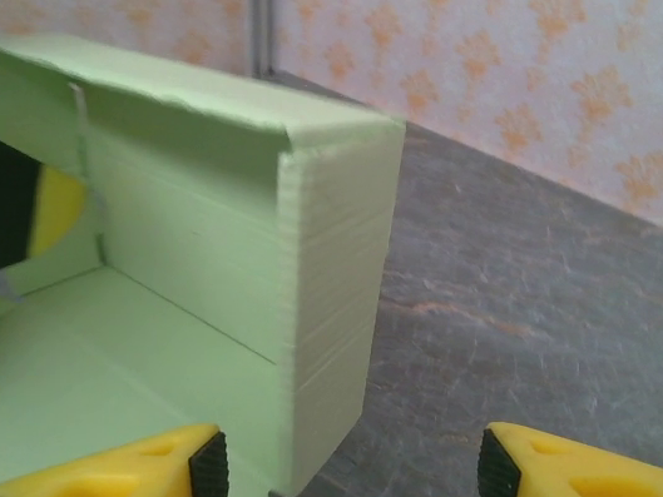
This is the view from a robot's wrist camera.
Query: Say whether point (238, 1) is located less than 60 cm from the camera that shot this.
Result: no
Query: Which is closer to the camera if you compare point (59, 495) and point (572, 328)?
Result: point (59, 495)
Query: Compute the depth of point (654, 485) in camera coordinates.
Result: roughly 6.3 cm
Query: depth from camera for point (100, 78)
Result: roughly 12.9 cm
Query: Of point (198, 90) and point (158, 48), which lies nearer to the camera?
Result: point (198, 90)
Query: Tell me the distance between point (572, 328) and point (59, 495).
Result: roughly 35.5 cm
